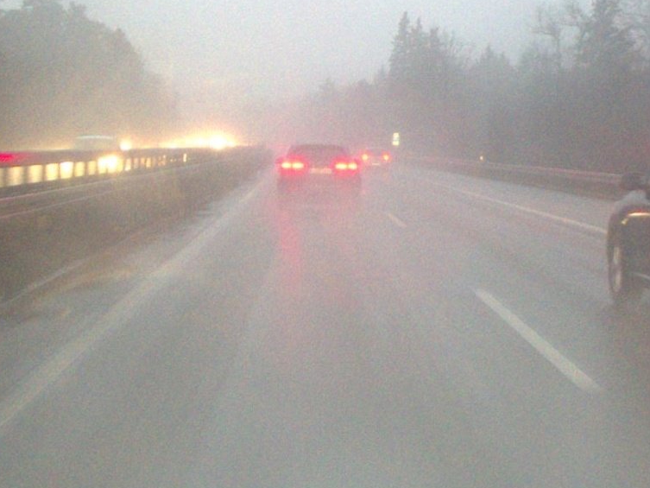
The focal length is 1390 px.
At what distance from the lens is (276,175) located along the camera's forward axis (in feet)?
96.5

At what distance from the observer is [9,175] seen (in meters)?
18.2

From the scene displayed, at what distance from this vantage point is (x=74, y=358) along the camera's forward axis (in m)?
9.99

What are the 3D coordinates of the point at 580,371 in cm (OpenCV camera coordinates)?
(178, 84, 976)

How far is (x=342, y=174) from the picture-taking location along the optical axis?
2968cm

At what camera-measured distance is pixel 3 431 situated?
24.8 feet

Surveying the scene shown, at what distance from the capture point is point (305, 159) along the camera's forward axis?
97.0 feet

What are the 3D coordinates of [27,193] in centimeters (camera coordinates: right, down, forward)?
(-418, -69, 1967)

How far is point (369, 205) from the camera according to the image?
2961 cm

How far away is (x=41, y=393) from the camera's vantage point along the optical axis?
28.6 ft

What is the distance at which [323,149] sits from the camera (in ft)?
97.2
